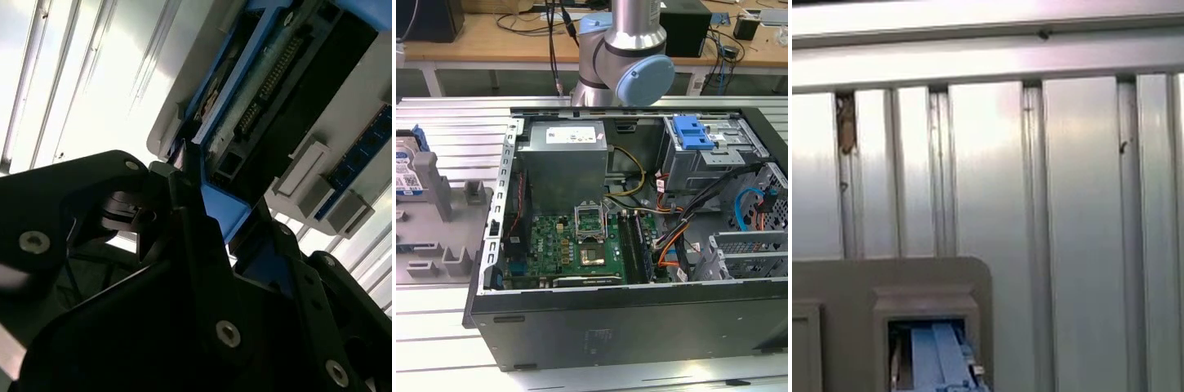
1. From the camera, how far is the point at (1127,56)?
11.3 in
2. Need depth of the point at (1070,251) from the camera.
11.1 in
3. How far back from the lens is the point at (935,219)?
10.9 in
4. What distance separates the point at (1070,251) from the point at (986,187)?
1.8 in
5. i need the depth for the point at (986,187)
11.0 in
6. Give me the range from the camera to the point at (1142,329).
11.3 in
7. Distance of the point at (926,290) from camera < 5 in?
no
8. Find the depth of the point at (852,236).
10.8 in
